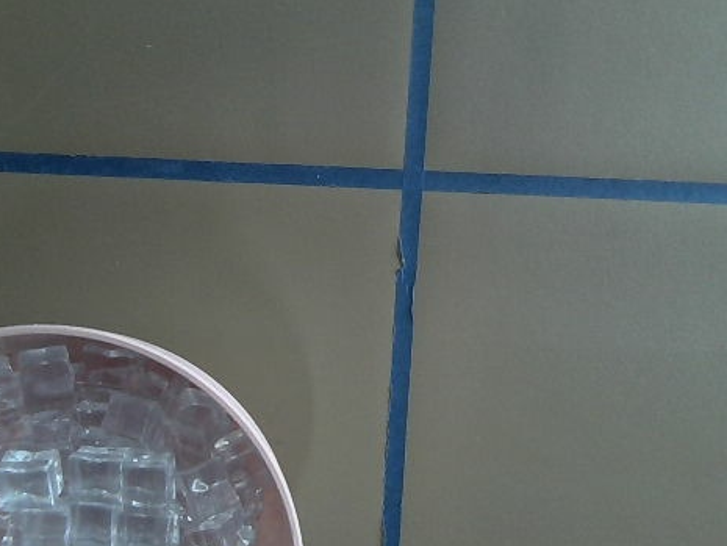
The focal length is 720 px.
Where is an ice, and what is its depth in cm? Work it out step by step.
Position in the image: (28, 476)
Opposite edges: (25, 450), (27, 506)
Span in pixels = √((27 - 25)² + (506 - 450)²) = 56 px
Real span ≈ 2.7 cm
Distance = focal length · real span / span in pixels = 720 · 2.7 / 56 = 34.7 cm
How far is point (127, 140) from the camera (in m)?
0.364
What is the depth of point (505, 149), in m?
0.363
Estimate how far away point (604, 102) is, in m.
0.360
